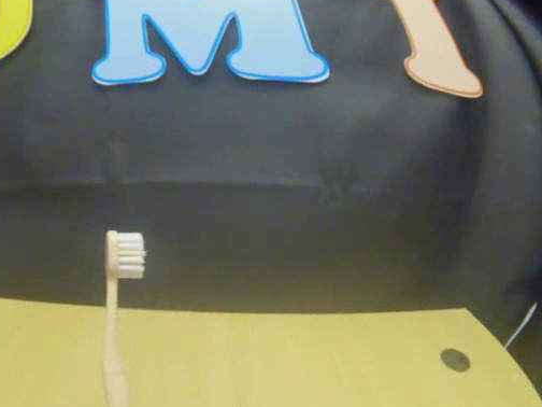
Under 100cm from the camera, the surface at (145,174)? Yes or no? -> yes
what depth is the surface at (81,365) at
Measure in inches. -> 11.1in
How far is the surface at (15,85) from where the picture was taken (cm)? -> 44.6cm
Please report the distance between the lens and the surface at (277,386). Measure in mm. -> 311mm
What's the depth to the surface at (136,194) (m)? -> 0.500m
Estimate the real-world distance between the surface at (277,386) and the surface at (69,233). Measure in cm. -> 41.7cm
